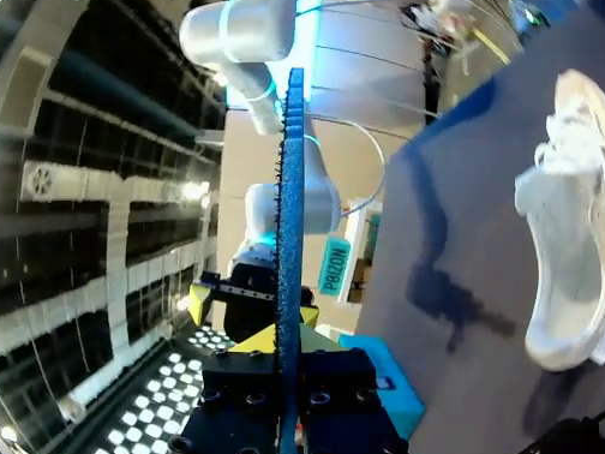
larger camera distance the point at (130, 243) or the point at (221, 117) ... the point at (221, 117)
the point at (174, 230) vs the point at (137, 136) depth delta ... 1.84 m
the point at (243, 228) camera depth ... 2.38 m
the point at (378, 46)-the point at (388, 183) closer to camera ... the point at (388, 183)
